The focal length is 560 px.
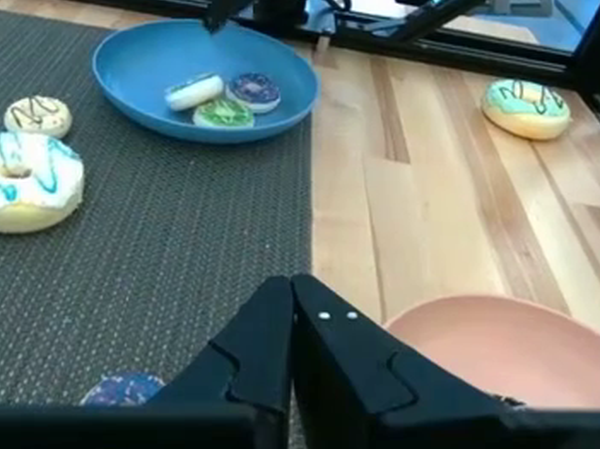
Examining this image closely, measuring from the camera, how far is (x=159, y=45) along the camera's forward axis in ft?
1.758

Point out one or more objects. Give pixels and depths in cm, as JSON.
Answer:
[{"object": "blue plate", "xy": [141, 65], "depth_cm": 51.3}, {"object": "green-yellow donut", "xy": [527, 110], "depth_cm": 57.8}, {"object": "tiny cream donut", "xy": [36, 115], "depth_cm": 40.2}, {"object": "wooden table", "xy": [443, 202], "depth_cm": 46.5}, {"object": "pink plate", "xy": [529, 347], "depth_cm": 34.6}, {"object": "small purple donut", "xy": [120, 391], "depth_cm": 25.7}]

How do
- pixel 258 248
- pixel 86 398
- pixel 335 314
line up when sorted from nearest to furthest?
pixel 335 314 → pixel 86 398 → pixel 258 248

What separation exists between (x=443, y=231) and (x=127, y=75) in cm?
31.0

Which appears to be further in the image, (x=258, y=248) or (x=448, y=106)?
(x=448, y=106)

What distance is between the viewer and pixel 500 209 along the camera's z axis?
18.76 inches

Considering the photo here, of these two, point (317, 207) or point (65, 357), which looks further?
point (317, 207)

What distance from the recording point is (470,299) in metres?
0.346

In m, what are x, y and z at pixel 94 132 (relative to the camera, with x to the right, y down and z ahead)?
(-0.166, -0.075, 0.432)

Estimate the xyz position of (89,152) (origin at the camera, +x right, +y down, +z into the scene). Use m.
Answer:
(-0.162, -0.055, 0.411)

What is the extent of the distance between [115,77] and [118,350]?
0.952ft

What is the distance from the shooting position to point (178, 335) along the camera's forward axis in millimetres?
306

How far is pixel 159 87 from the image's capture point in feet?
1.647

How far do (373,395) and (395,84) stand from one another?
23.05 inches

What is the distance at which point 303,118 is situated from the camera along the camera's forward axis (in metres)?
0.466

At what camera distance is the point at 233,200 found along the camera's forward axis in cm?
40.6

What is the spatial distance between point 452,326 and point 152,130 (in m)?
0.277

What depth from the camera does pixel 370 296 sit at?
0.366 m
